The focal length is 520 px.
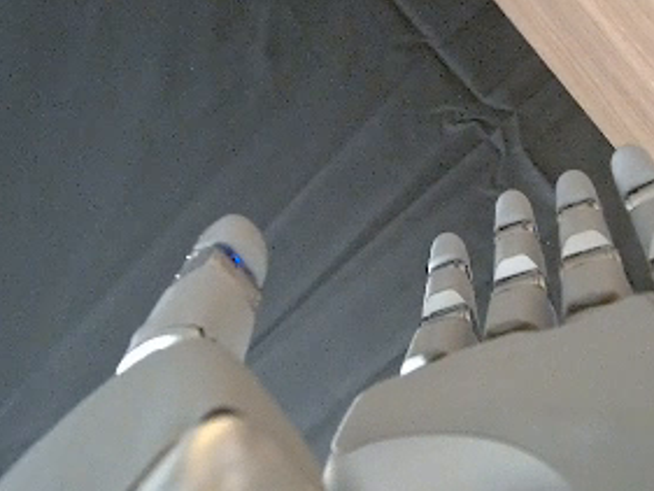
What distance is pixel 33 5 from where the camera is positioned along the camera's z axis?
0.760 m

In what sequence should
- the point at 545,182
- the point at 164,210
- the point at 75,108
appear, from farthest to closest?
the point at 75,108
the point at 164,210
the point at 545,182

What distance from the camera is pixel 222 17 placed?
638mm

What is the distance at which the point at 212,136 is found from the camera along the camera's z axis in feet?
2.066

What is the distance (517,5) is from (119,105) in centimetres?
48.9

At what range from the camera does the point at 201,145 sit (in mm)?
636

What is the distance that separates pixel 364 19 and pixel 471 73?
0.449ft

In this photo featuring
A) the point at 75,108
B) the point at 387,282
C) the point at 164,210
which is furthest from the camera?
the point at 75,108

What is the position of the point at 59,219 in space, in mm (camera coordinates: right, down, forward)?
(-315, -32, 710)

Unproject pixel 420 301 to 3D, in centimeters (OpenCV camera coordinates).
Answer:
(9.7, 5.1, 51.8)

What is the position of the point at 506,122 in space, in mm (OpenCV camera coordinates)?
(181, -114, 491)

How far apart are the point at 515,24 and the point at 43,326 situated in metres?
0.632

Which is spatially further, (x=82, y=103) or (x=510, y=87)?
(x=82, y=103)

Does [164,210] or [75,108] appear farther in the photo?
[75,108]

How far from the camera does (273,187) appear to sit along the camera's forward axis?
593mm

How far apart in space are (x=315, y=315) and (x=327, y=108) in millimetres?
207

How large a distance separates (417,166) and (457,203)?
5.6 centimetres

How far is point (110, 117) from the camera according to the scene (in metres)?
0.692

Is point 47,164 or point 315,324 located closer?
point 315,324

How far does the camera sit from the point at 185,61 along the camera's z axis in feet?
2.147

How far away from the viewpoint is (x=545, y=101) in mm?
476

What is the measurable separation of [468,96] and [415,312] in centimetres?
21.1

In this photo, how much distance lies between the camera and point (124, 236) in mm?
668
